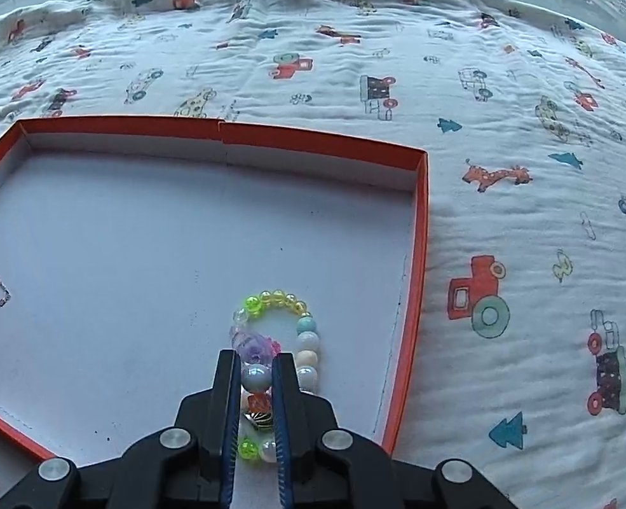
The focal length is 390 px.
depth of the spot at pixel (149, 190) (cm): 22.2
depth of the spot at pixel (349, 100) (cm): 27.6
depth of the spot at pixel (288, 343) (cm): 16.7
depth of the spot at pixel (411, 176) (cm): 21.0
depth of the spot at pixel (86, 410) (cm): 14.5
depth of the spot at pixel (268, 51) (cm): 32.0
